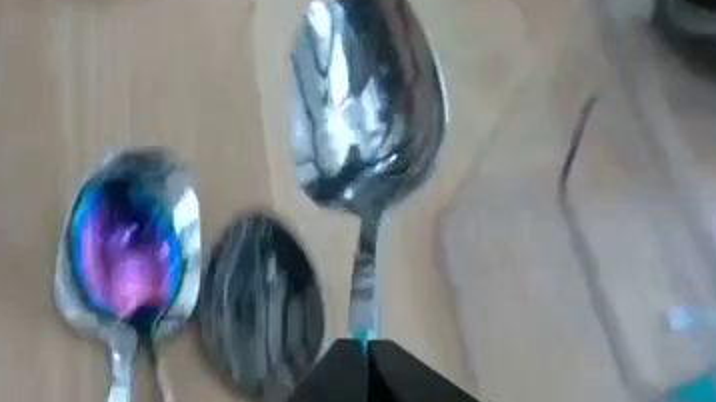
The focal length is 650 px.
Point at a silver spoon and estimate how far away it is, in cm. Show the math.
Pixel: (369, 97)
Endpoints: (295, 162), (435, 162)
Apparent size = 435 - 295 = 140 px
Physical size ~ 2.8 cm
Distance from the camera = focal length * physical size / apparent size = 650 * 2.8 / 140 = 13.0 cm
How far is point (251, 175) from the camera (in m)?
0.226
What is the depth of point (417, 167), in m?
0.125
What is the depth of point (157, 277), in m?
0.186
